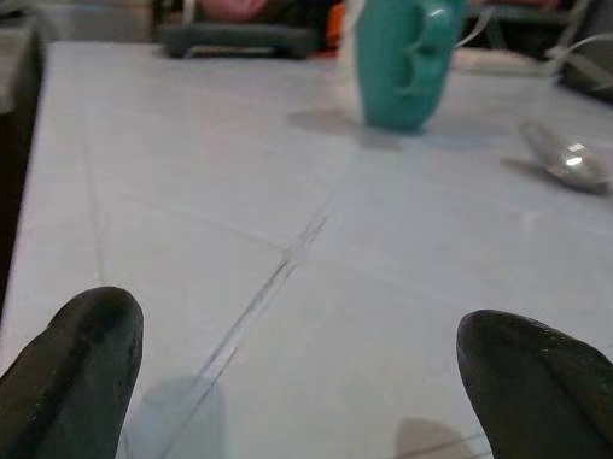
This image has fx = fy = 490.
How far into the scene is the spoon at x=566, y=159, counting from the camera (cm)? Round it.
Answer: About 29 centimetres
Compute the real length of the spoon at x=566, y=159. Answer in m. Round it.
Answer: About 0.06 metres
